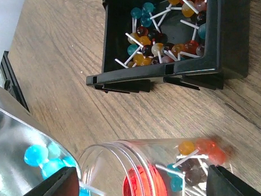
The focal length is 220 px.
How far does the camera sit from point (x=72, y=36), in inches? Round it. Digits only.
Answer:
17
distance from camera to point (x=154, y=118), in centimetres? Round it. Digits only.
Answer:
26
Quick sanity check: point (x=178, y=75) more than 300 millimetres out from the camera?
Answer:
nope
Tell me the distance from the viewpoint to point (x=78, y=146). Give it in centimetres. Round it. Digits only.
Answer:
37
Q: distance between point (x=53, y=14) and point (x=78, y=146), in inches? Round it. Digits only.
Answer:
12
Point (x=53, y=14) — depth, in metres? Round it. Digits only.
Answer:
0.51
